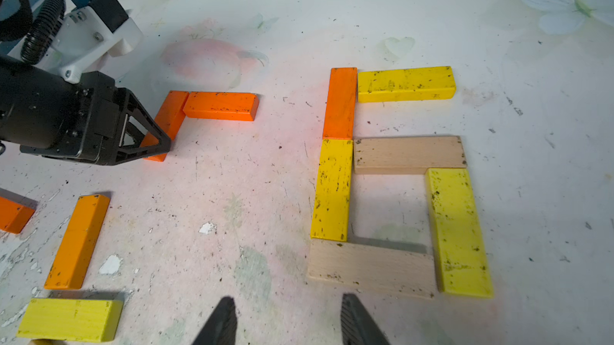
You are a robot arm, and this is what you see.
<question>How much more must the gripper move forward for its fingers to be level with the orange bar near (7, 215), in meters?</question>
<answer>Approximately 0.172 m.</answer>
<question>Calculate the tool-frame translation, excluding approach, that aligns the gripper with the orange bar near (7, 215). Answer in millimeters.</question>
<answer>Left 315 mm; down 99 mm.</answer>
